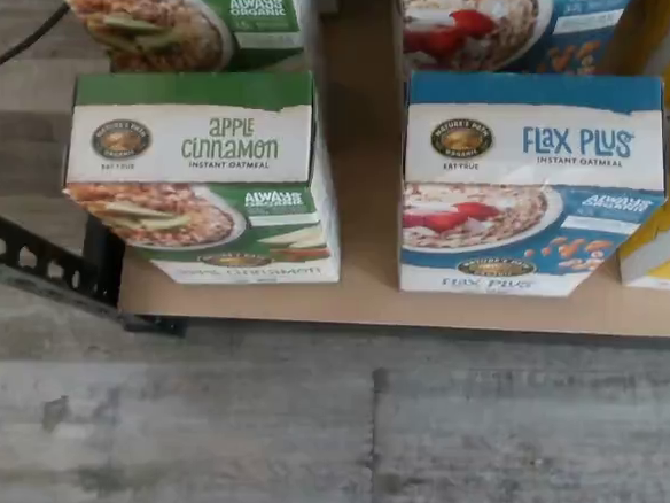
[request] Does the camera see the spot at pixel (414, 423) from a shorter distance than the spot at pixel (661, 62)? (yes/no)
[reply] No.
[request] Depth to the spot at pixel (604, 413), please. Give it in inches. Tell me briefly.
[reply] The camera is 22.5 inches from the spot at pixel (604, 413).
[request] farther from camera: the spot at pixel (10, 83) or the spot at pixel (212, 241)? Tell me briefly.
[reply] My answer is the spot at pixel (10, 83).
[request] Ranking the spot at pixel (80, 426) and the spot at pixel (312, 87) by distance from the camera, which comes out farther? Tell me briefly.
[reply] The farther one is the spot at pixel (80, 426).
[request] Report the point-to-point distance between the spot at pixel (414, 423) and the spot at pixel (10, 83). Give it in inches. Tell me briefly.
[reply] I get 20.0 inches.
